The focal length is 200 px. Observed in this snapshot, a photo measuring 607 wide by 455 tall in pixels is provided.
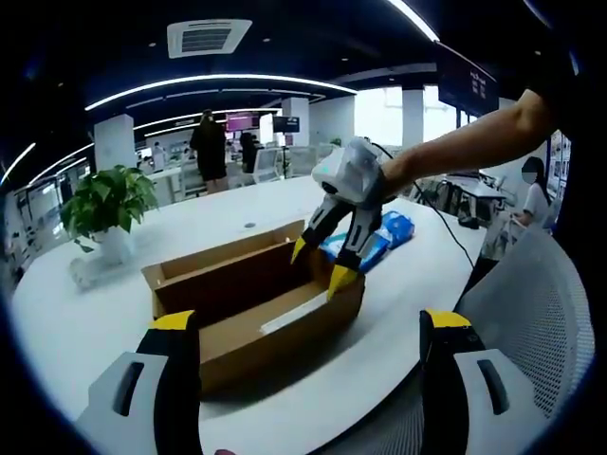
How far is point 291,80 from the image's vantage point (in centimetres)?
396.3

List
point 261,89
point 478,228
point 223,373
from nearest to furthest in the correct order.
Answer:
point 223,373 < point 478,228 < point 261,89

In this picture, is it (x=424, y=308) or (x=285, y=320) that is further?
(x=424, y=308)

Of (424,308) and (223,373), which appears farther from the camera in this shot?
(424,308)

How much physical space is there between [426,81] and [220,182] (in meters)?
5.143

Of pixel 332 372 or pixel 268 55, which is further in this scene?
pixel 268 55

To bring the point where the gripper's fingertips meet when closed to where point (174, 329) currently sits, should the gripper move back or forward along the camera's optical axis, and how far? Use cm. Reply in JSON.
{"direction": "back", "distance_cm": 5.4}

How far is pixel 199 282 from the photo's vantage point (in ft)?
0.889

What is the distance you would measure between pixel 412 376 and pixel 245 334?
0.259 meters

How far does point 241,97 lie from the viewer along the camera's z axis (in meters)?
5.194

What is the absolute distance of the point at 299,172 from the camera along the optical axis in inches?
132.12

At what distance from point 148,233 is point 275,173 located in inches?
100.91

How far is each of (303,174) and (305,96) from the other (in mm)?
4498

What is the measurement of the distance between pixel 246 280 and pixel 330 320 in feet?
0.523

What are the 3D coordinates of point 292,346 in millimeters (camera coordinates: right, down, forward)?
(-23, 152, 219)

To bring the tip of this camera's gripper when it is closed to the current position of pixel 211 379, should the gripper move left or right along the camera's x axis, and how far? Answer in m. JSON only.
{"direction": "left", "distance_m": 0.109}

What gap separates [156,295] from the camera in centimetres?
22.2

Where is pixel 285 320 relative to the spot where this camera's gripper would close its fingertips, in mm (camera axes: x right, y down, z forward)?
(-29, 67, 104)

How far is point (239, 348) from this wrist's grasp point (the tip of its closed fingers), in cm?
10.9

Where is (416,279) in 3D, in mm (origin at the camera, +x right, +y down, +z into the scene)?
(230, 116, 381)

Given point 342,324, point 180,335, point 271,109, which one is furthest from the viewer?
point 271,109

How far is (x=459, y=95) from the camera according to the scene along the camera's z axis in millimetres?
623

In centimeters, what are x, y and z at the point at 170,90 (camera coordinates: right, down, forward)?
(-336.7, -324.6, 307.6)

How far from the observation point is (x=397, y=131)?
179.70 inches

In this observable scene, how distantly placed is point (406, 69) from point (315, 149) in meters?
2.964

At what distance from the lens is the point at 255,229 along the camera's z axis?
62.4cm

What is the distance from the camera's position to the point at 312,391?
0.622ft
